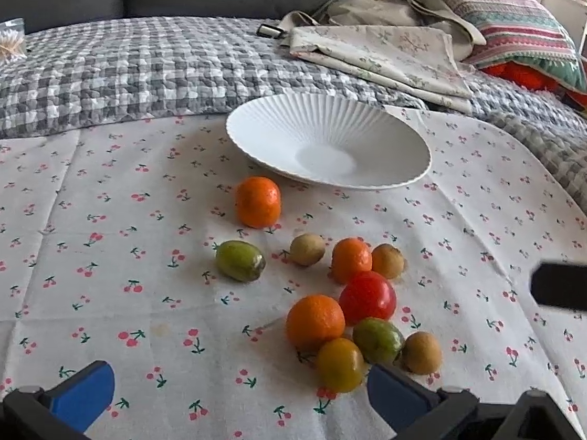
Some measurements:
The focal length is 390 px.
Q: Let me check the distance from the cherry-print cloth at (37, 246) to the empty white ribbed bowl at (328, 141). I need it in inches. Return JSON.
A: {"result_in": 13.0}
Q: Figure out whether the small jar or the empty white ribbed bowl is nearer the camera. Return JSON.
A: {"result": "empty white ribbed bowl"}
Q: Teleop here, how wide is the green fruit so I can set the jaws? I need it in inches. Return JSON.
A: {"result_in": 1.4}
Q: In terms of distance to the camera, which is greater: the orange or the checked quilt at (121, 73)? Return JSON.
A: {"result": "checked quilt"}
